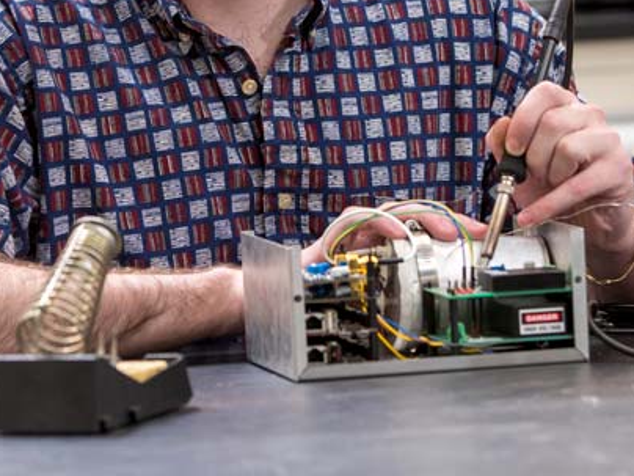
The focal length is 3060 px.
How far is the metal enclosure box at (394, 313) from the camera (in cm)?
176.5
